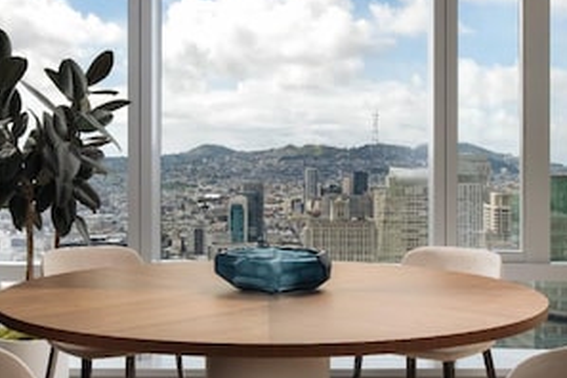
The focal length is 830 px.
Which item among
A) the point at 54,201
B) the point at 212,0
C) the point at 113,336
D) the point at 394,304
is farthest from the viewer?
the point at 212,0

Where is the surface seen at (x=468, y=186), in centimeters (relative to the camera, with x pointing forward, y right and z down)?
(416, 91, -2)

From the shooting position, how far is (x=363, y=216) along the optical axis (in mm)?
4226

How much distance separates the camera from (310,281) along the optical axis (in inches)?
88.5

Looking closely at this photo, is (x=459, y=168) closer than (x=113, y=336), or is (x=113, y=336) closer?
(x=113, y=336)

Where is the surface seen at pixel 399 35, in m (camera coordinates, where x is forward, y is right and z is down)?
(4.17, 0.58, -0.77)

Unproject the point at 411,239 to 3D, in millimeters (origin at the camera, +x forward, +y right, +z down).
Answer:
(4202, 636, 251)

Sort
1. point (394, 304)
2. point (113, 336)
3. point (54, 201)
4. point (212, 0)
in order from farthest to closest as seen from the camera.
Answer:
point (212, 0), point (54, 201), point (394, 304), point (113, 336)

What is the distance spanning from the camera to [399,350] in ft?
5.50

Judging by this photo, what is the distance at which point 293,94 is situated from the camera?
4.16 metres

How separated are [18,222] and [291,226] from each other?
4.48ft

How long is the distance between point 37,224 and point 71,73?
67 centimetres

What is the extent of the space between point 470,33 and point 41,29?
6.99 ft

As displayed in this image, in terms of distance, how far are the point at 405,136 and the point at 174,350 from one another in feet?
8.99

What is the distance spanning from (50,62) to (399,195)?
1863mm

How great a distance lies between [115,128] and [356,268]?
1.78 meters

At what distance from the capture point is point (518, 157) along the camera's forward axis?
420 centimetres

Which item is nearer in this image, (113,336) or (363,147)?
(113,336)

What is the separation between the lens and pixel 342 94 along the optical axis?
4168 mm

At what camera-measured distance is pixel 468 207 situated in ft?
13.6

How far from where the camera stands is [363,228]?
423 centimetres

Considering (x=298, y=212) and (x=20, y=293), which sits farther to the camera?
(x=298, y=212)

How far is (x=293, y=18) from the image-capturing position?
4133 mm
